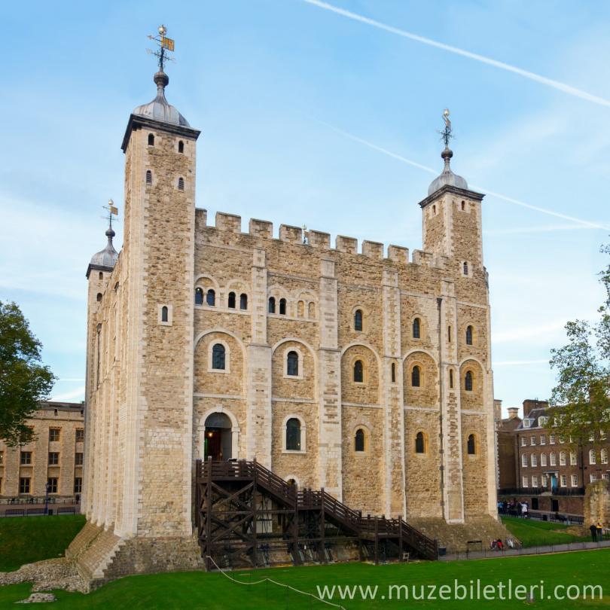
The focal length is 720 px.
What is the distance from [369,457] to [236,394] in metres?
7.59

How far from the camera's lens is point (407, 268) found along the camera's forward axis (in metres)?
37.4

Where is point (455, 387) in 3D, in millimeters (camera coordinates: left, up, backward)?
(-7765, -4262, -37250)

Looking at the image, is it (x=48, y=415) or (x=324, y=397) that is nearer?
(x=324, y=397)

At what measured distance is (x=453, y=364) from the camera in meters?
37.4

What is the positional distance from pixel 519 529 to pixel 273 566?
16.2m

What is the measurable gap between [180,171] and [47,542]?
2115cm

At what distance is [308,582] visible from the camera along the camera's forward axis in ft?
78.1

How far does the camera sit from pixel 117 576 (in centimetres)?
2606

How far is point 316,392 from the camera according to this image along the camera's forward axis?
110 ft

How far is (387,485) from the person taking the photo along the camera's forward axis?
112 feet

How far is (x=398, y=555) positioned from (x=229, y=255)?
1499 centimetres

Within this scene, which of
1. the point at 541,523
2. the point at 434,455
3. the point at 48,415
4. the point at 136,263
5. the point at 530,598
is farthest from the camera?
the point at 48,415

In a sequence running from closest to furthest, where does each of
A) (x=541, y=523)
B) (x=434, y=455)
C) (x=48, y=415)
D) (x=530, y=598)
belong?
1. (x=530, y=598)
2. (x=434, y=455)
3. (x=541, y=523)
4. (x=48, y=415)

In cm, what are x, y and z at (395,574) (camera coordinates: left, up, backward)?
(-322, -954, -2555)

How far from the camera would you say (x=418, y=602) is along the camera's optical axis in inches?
802

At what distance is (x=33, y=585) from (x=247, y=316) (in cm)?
1374

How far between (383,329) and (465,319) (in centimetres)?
547

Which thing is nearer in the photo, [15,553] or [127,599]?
[127,599]

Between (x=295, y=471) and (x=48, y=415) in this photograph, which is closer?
(x=295, y=471)

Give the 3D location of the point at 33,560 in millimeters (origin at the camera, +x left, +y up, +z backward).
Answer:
(13619, -12826, -36156)

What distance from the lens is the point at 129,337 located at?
1164 inches

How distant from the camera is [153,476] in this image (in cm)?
2833
